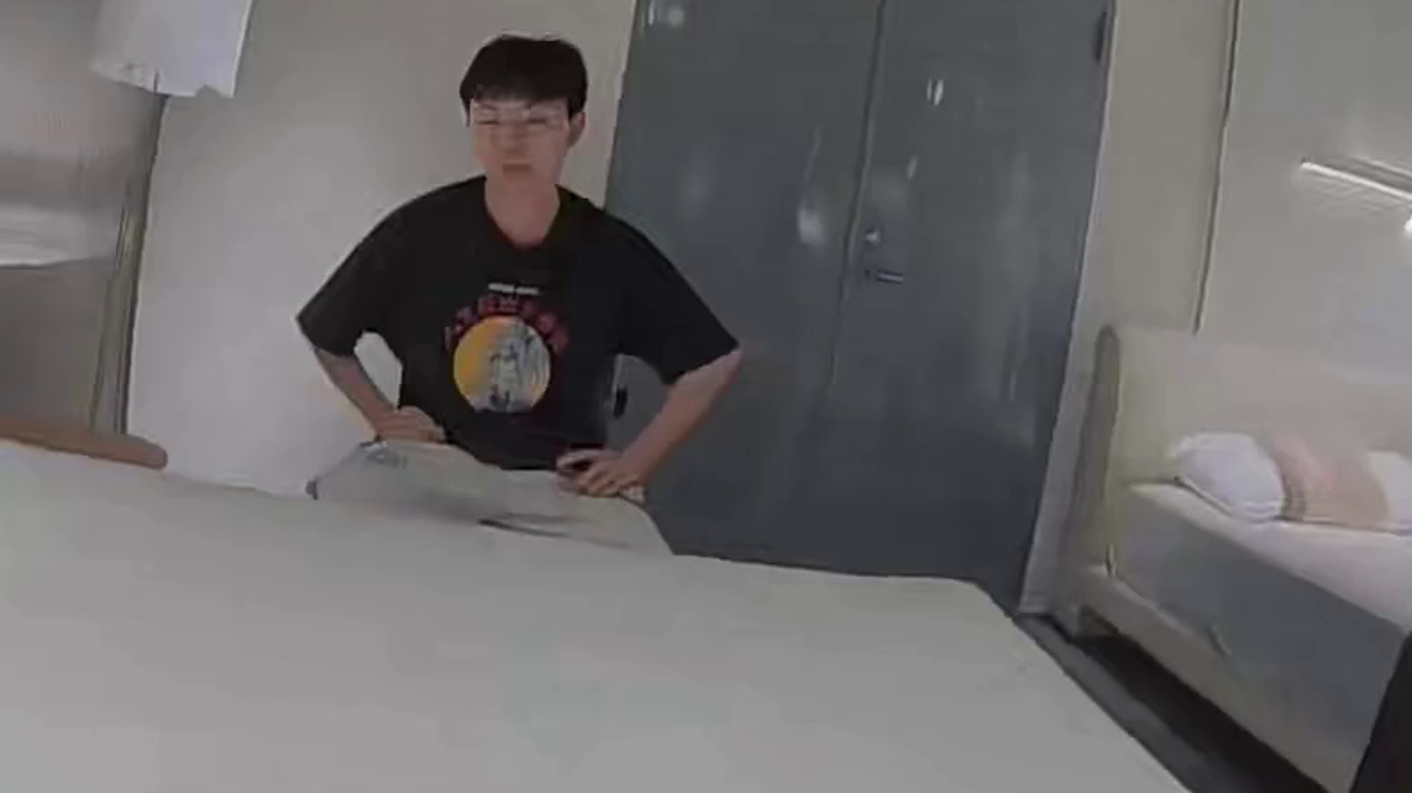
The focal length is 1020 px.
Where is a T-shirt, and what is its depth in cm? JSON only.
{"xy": [499, 331], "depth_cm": 160.9}
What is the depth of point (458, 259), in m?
1.592
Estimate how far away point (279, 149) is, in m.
2.662
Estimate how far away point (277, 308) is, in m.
2.701
